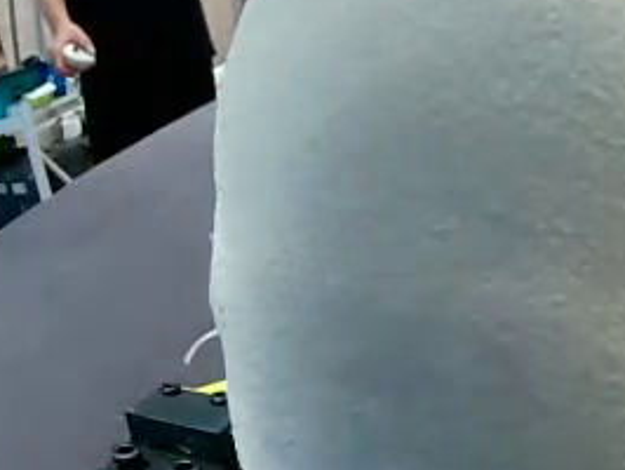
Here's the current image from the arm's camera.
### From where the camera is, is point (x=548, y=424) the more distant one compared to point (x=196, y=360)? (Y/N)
N

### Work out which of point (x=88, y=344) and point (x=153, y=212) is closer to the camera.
point (x=88, y=344)

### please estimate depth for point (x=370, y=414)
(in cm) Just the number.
4.7

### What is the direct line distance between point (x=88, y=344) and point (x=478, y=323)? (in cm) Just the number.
20.6

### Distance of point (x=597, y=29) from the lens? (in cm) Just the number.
3.7

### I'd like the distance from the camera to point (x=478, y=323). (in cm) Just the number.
4.2

